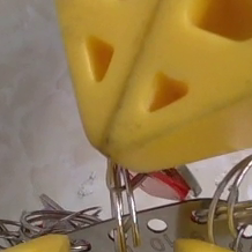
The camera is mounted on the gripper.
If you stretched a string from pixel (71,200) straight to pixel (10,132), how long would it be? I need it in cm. Close to 5.3 centimetres.
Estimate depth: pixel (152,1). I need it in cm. Roughly 6.0 centimetres from the viewpoint.
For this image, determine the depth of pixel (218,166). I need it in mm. It's 252 millimetres away.
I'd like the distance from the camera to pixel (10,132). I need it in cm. It's roughly 25.2 centimetres from the lens.
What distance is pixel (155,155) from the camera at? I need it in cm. About 6.8 centimetres from the camera.
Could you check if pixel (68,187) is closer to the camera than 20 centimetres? no
